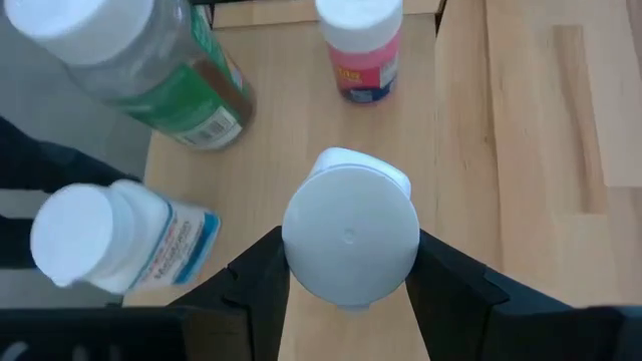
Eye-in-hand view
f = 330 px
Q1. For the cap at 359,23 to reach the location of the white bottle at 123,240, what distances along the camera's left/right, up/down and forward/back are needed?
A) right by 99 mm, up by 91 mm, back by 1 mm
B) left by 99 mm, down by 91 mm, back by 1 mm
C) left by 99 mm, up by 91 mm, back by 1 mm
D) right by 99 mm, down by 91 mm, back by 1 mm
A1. B)

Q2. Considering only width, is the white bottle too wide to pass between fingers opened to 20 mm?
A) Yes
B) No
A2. A)

